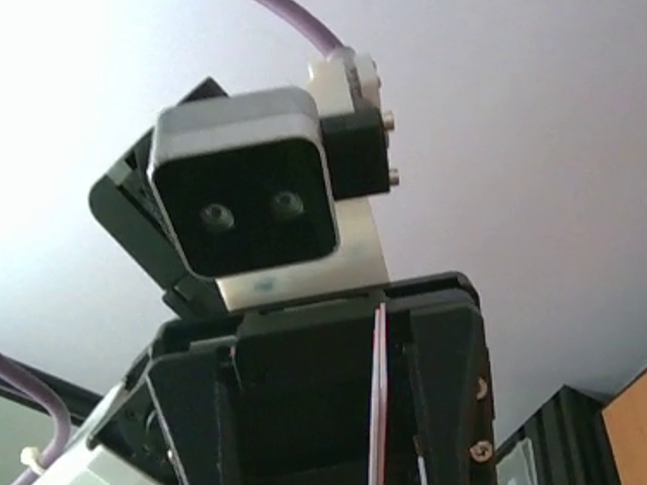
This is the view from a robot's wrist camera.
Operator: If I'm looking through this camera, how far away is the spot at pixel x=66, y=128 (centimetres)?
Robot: about 56.8 cm
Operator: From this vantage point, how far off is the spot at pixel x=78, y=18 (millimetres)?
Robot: about 517 mm
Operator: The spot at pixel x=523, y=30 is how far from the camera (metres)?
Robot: about 0.474 m
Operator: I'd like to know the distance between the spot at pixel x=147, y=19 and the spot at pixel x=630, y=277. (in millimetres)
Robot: about 437 mm
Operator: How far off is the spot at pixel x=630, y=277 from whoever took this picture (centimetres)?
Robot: about 56.1 cm
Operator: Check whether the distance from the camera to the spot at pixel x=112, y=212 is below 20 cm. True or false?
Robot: false
